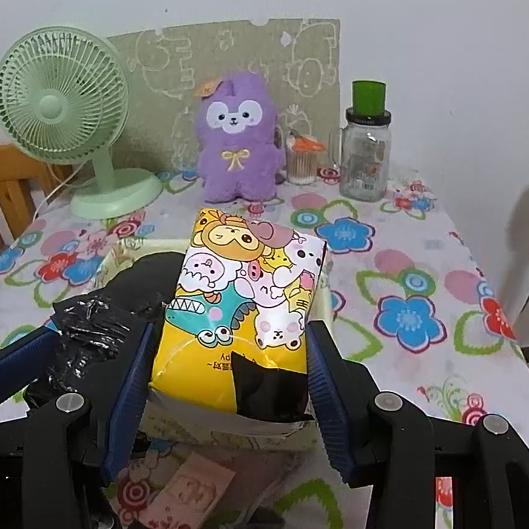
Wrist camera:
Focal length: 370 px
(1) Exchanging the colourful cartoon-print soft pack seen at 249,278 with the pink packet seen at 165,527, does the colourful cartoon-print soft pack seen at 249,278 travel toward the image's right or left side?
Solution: left
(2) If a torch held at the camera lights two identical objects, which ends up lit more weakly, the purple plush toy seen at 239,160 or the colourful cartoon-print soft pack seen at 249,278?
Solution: the purple plush toy
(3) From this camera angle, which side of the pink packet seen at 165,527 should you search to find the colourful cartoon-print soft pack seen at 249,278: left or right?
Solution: right
